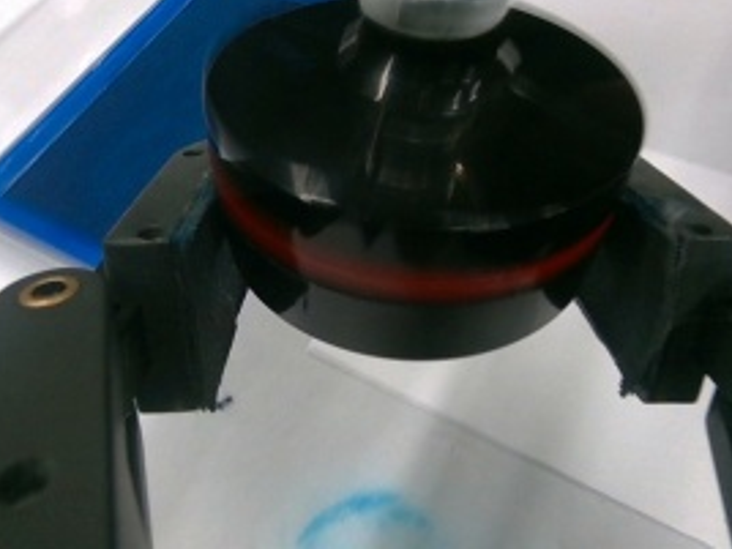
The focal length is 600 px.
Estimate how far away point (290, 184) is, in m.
0.072
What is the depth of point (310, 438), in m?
0.151
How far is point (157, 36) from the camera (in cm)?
21.9
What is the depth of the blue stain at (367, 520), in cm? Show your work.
Actual size ≈ 2.8 cm
Opposite edges: (312, 520), (430, 520)
Apparent size = 430 − 312 = 118 px
Depth = focal length × actual size ÷ apparent size = 600 × 2.8 ÷ 118 = 14.2 cm
